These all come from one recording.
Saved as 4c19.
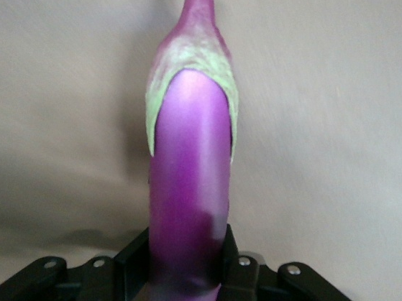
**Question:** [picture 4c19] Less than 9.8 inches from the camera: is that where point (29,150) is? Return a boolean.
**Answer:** true

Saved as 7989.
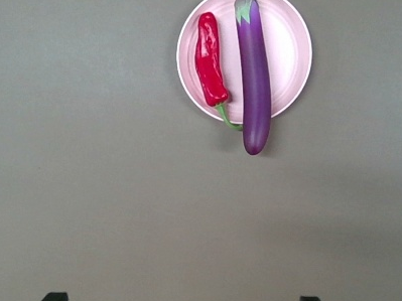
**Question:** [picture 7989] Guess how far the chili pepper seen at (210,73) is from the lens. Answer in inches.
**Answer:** approx. 22.8 inches

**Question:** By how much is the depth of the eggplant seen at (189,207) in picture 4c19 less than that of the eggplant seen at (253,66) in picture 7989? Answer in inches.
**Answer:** 17.3 inches

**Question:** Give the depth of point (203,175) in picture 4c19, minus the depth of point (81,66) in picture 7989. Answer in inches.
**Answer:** -20.6 inches

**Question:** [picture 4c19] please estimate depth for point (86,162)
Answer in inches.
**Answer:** approx. 5.3 inches

